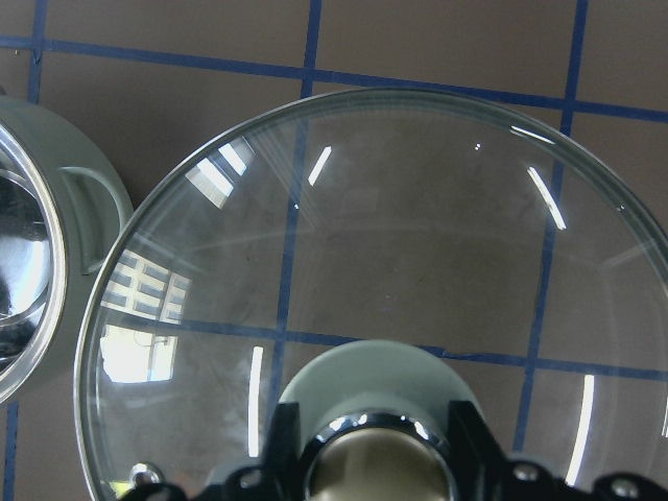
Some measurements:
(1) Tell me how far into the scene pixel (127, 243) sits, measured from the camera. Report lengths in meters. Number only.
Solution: 0.213
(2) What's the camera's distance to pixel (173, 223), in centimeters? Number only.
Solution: 22.4
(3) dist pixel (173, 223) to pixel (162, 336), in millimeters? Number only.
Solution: 57
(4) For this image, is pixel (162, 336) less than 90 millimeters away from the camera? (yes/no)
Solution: No
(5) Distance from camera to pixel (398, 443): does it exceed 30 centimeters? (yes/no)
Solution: No
